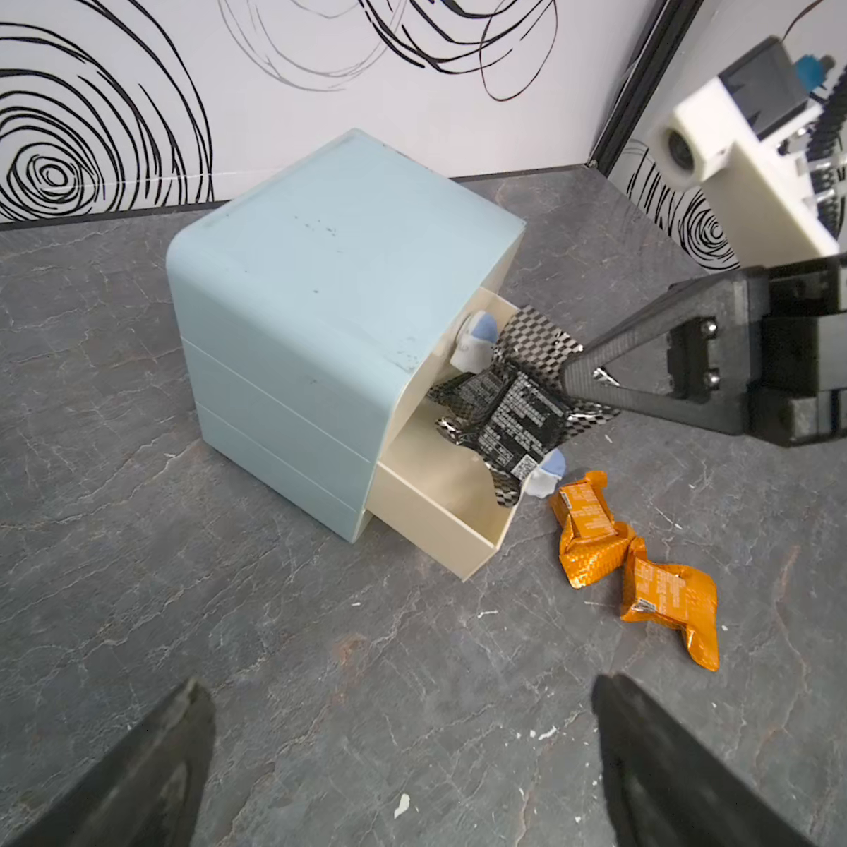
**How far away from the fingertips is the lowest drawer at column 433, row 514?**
15.4 cm from the fingertips.

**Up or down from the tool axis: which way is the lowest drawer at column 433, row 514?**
It's down in the gripper's frame.

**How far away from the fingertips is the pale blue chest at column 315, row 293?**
17.1 cm from the fingertips.

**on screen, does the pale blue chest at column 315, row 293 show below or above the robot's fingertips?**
In the picture, the pale blue chest at column 315, row 293 is above the robot's fingertips.

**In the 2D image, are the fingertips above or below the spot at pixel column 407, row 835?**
In the 2D image, the fingertips are above the spot at pixel column 407, row 835.

